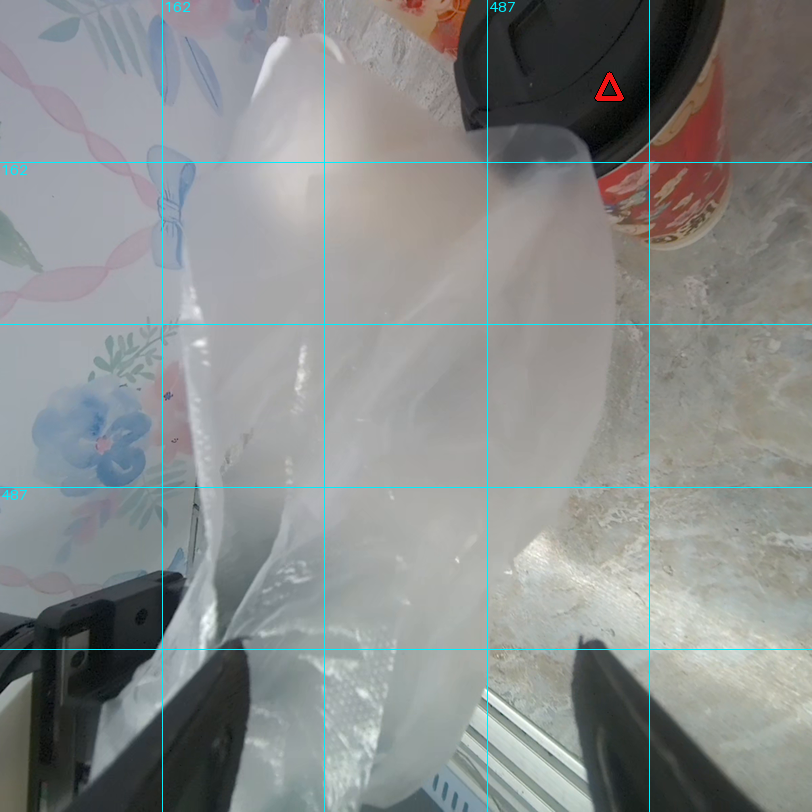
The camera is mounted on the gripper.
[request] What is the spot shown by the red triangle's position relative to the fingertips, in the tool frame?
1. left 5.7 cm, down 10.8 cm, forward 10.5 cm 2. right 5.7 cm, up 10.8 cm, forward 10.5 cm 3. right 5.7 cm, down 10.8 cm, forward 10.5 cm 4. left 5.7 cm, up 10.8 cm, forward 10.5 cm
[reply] 2
